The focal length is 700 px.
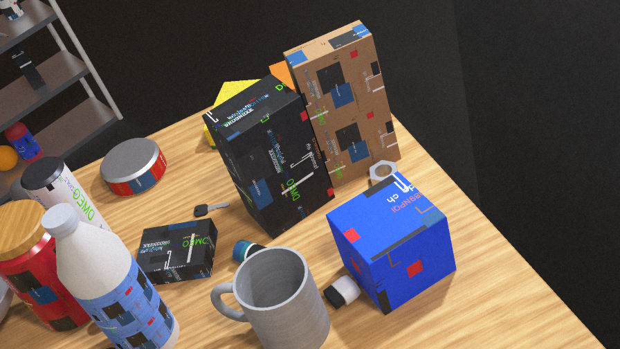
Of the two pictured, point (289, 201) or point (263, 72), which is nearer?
point (289, 201)

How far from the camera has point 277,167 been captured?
2.484 ft

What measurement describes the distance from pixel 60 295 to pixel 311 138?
318mm

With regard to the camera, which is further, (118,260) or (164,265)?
(164,265)

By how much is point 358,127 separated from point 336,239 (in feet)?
0.479

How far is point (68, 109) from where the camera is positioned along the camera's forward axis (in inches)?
92.55

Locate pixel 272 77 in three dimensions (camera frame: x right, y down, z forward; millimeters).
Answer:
(-40, -105, 761)

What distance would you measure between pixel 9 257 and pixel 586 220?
0.776 metres

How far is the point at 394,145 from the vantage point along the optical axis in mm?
831

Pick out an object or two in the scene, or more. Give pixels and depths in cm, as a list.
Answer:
- mug (272, 288): 71.9 cm
- can (133, 167): 91.8 cm
- box (270, 154): 74.3 cm

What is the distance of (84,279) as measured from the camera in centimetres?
63.4

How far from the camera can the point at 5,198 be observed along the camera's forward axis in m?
2.077

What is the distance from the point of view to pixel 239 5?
2549 millimetres

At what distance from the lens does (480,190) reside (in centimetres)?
139.0

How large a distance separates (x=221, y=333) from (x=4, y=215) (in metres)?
0.260

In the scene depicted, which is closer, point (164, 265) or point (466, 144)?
point (164, 265)

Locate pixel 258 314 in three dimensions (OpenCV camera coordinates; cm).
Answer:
(-4.7, 12.8, 63.8)

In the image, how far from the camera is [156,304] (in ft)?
2.324
